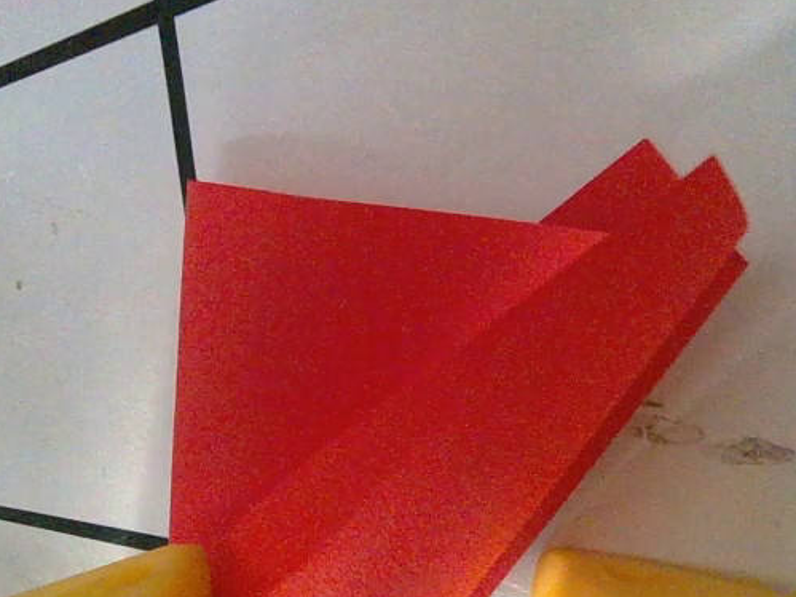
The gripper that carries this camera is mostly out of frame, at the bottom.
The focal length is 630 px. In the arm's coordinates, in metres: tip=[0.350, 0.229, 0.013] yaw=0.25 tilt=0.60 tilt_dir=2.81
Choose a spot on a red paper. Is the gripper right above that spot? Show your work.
Red paper: pixel (407, 379)
Going straight down, the gripper lands at: (377, 574)
Error right in the picture ≈ 0.003 m
Error up in the picture ≈ 0.028 m
Picture right, in the arm's axes = (cos(yaw), sin(yaw)) = (cos(0.25), sin(0.25)) = (0.969, 0.247)
Picture up, in the arm's axes = (-sin(yaw), cos(yaw)) = (-0.247, 0.969)
Move = error right × picture right + error up × picture up = 0.003 × (0.969, 0.247) + 0.028 × (-0.247, 0.969) = (-0.004, 0.028) m
New position = tip + move = (0.350, 0.229) + (-0.004, 0.028) = (0.346, 0.257) m
Length of the move = √((-0.004)² + 0.028²) = 0.028 m
Lined up (within 0.02 m)? 0.028 ≥ 0.02, so no
